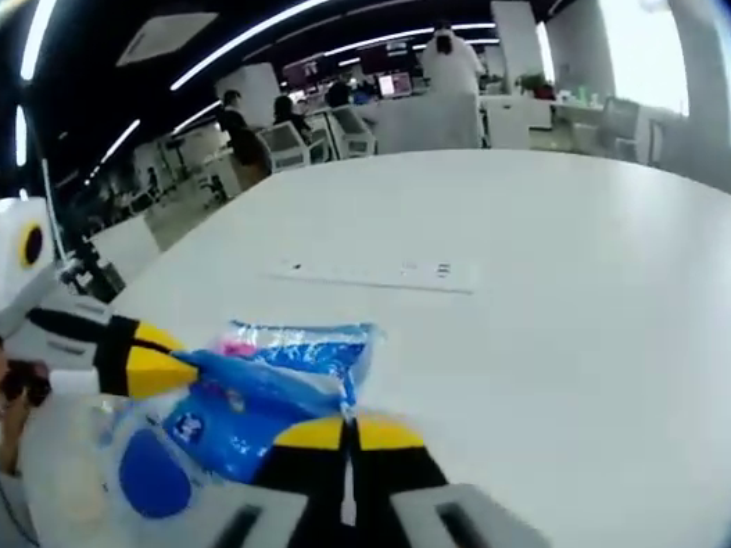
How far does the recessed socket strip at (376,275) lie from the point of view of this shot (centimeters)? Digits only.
34.8
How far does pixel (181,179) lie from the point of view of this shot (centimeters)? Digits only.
477.4
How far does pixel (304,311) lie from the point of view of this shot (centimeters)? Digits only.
32.1
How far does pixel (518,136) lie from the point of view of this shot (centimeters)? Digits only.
236.8
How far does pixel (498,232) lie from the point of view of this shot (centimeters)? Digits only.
36.8
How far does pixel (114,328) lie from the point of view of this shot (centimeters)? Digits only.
12.5
